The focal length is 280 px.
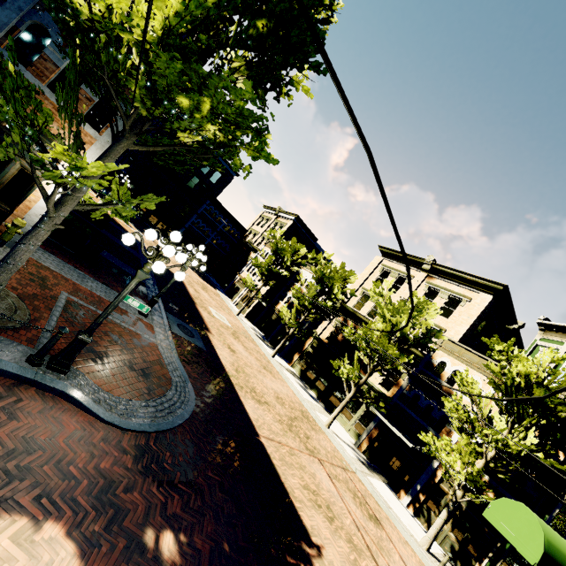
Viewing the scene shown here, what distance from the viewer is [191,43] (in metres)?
4.30

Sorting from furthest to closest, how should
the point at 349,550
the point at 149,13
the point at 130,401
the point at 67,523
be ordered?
the point at 349,550 > the point at 130,401 > the point at 67,523 > the point at 149,13

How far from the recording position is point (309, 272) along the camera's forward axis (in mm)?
33000

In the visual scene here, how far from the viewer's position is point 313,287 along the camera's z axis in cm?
2366

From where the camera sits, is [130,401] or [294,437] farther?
[294,437]

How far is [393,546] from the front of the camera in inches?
421

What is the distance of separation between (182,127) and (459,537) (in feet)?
68.7

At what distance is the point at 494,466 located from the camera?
13094mm

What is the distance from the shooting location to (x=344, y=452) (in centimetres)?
1593

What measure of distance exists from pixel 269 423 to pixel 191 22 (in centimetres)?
1250

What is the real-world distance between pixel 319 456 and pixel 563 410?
33.4ft

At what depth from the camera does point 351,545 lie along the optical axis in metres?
8.62

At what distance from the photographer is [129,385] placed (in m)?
7.24

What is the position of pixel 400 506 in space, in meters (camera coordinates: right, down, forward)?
(6.23, 11.88, 15.05)

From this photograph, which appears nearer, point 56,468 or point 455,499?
point 56,468

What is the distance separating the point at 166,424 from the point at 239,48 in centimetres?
845

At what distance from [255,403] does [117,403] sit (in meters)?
7.31

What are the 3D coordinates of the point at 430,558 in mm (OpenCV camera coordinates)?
(6195, 11590, 11906)

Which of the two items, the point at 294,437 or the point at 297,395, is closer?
the point at 294,437

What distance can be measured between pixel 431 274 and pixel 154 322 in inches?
851

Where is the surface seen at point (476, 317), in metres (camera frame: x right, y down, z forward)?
(13.40, 2.42, 19.62)

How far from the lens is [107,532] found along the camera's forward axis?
4074 millimetres

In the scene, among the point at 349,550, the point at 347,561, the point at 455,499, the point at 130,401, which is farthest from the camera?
the point at 455,499
